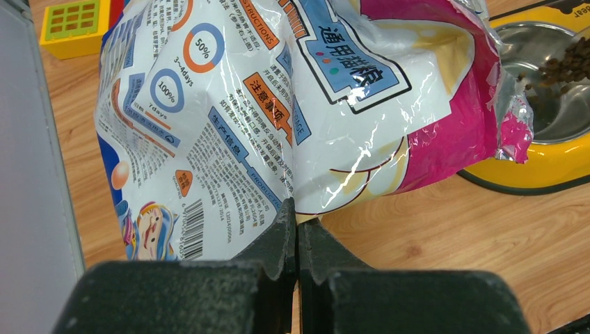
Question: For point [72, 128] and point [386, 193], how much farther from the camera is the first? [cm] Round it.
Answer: 28

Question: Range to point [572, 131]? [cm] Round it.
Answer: 29

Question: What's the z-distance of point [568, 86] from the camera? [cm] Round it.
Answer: 32

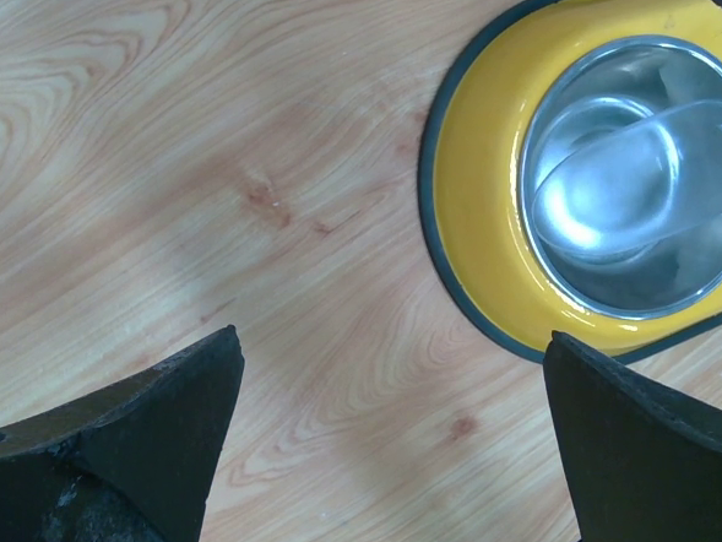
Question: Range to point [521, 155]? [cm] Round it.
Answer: 24

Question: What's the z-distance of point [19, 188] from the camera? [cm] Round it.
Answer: 26

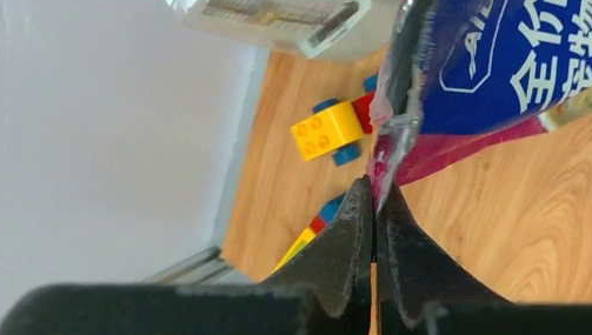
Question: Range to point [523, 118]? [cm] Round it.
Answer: 15

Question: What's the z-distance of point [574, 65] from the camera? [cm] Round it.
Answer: 15

